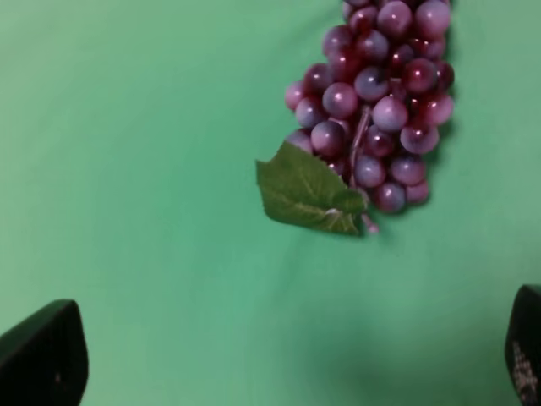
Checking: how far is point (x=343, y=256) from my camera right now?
32.0 cm.
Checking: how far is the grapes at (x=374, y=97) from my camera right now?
27.6 cm.
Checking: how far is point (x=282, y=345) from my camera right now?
32.1 cm.
